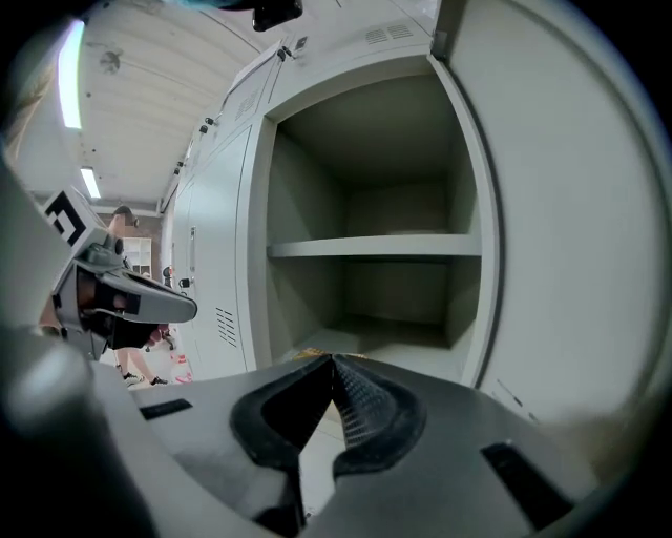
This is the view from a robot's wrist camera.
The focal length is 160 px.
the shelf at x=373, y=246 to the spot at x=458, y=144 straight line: 26 cm
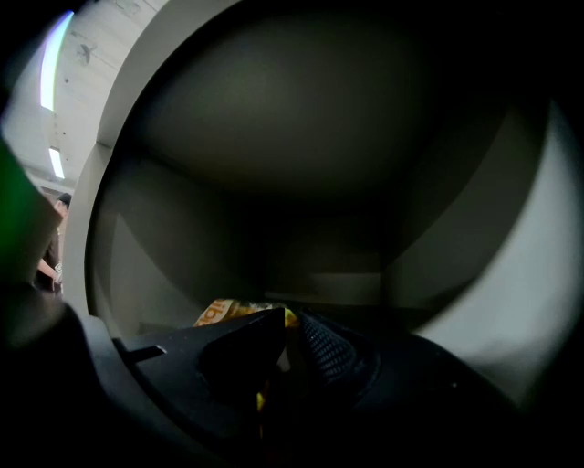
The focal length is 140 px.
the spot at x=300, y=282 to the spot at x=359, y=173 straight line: 29 cm
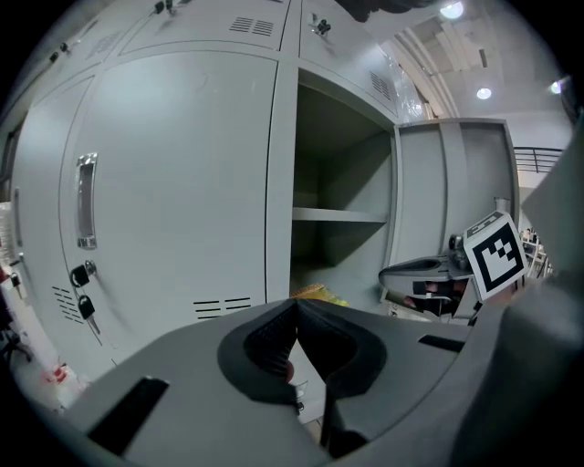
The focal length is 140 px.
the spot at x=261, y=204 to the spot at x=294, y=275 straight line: 37 cm
